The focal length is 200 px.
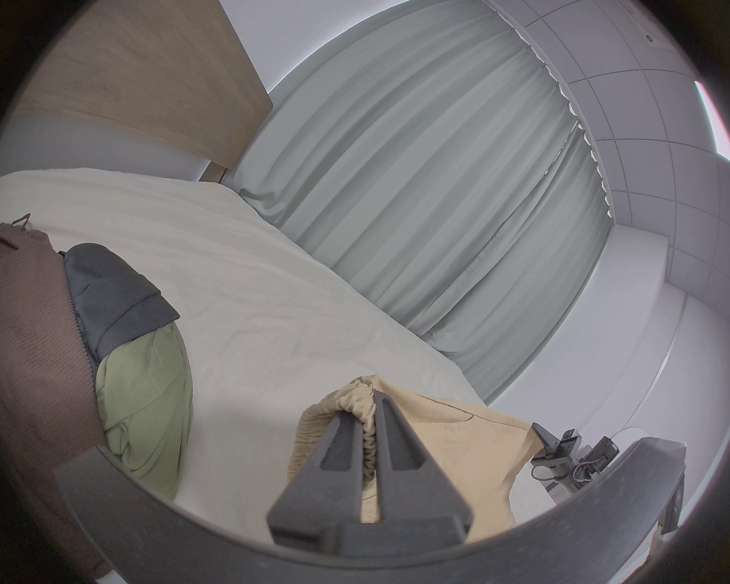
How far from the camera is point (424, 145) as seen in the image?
0.86 meters

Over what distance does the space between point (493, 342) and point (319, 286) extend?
1488 mm

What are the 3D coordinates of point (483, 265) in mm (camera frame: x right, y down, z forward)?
(752, -168, 1133)

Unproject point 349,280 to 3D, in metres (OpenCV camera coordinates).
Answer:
(-0.085, -0.067, 1.095)

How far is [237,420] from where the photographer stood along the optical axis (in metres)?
0.16

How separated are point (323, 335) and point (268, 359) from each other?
0.18 metres

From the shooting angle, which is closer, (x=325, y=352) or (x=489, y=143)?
(x=325, y=352)

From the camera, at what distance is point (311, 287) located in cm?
63.1

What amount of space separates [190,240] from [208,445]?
37.2 cm

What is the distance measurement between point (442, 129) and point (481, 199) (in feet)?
1.54

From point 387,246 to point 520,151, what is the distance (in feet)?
3.84

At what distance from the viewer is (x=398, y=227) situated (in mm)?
1017

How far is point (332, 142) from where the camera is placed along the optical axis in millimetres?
816

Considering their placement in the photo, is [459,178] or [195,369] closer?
[195,369]

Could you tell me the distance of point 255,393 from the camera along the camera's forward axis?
0.663 feet

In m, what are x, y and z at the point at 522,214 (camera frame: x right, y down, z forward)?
(1.038, -0.511, 1.028)

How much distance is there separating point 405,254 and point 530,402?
1860 millimetres

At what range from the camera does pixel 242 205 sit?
0.74 metres

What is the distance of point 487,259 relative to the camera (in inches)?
44.13

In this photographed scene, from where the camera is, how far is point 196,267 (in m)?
0.28

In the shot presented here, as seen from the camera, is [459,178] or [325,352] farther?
[459,178]

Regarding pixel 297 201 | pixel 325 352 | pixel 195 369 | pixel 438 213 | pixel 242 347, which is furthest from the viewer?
pixel 438 213

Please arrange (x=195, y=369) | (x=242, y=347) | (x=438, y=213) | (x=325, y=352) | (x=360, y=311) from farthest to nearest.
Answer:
1. (x=438, y=213)
2. (x=360, y=311)
3. (x=325, y=352)
4. (x=242, y=347)
5. (x=195, y=369)
